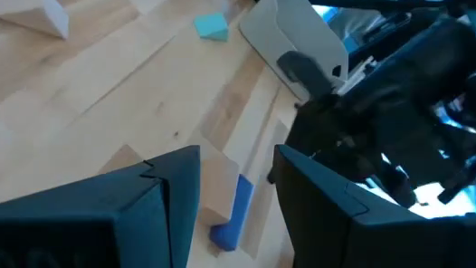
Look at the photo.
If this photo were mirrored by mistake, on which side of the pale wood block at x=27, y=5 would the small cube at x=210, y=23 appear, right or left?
left
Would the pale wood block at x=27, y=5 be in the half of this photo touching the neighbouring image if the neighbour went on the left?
yes
